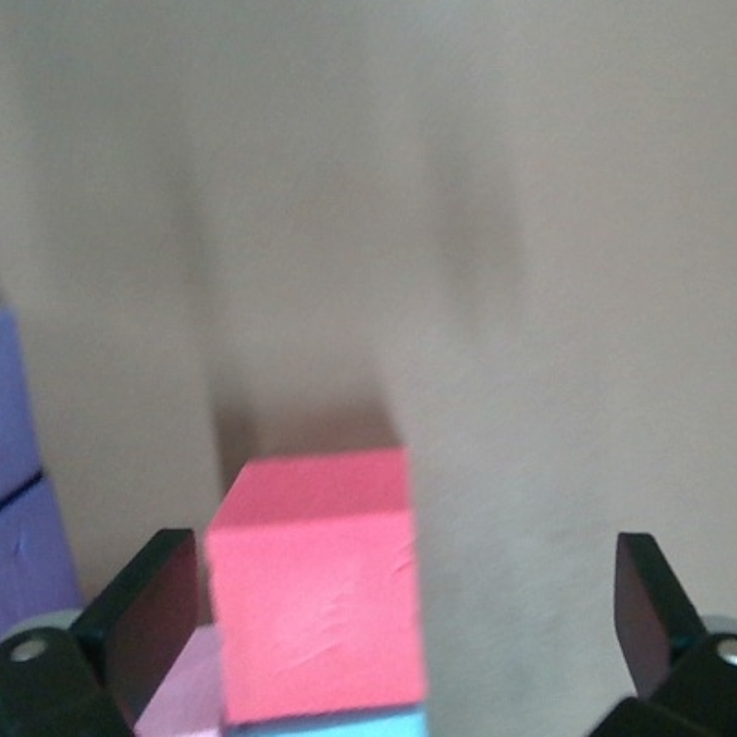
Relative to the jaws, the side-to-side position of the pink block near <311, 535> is 27 millimeters left.
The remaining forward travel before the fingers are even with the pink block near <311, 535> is 28 millimeters.
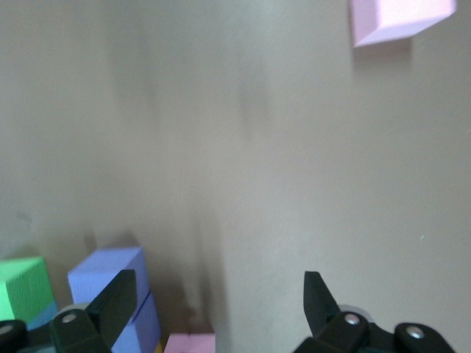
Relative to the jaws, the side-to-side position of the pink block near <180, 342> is 66 millimeters left.
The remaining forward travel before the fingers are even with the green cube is 155 millimeters.
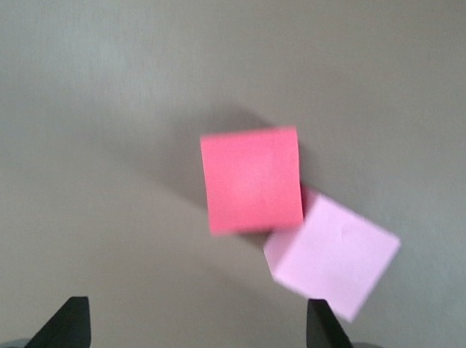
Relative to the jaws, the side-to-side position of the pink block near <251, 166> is 29 millimeters right.
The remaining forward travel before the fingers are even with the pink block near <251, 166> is 73 millimeters.
